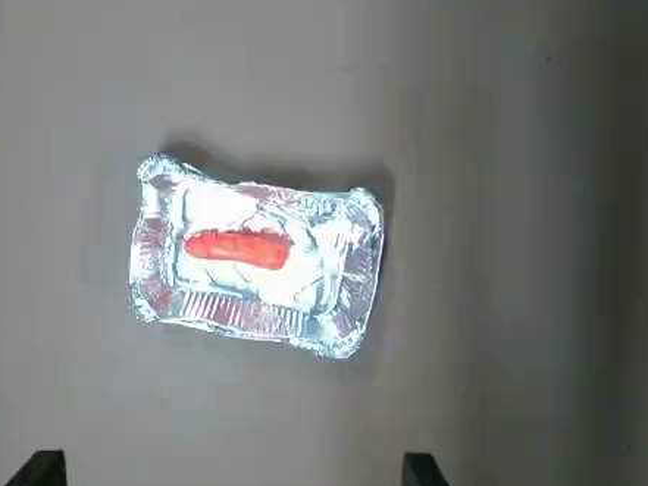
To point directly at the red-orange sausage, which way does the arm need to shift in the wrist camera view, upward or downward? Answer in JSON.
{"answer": "up"}
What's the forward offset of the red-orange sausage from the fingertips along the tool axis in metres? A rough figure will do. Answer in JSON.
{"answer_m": 0.38}
